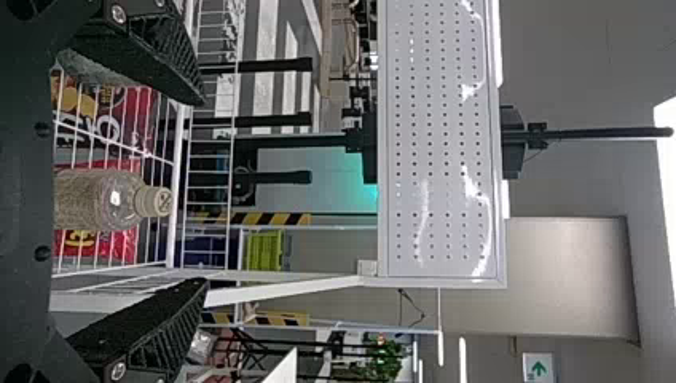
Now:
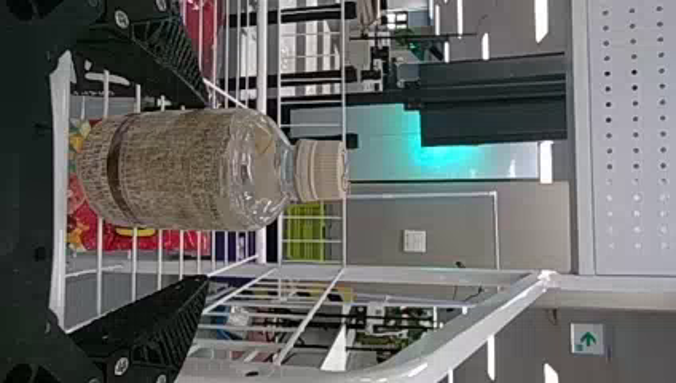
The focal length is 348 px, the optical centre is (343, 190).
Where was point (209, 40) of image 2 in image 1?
[145, 111]
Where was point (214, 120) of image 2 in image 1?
[98, 179]
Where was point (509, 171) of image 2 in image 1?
hidden
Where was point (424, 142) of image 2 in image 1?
[366, 180]
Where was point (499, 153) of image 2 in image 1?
hidden
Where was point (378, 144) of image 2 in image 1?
[336, 179]
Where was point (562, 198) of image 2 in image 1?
hidden
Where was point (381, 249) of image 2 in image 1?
hidden
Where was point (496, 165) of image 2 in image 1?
hidden
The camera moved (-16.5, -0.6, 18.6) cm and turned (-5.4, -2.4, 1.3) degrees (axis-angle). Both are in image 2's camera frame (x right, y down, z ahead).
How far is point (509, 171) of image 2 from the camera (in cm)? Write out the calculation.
In image 1: hidden, so can't triangulate
Depth ≈ 193.7 cm
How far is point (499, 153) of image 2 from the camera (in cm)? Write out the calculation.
In image 1: hidden, so can't triangulate
Depth ≈ 195.0 cm
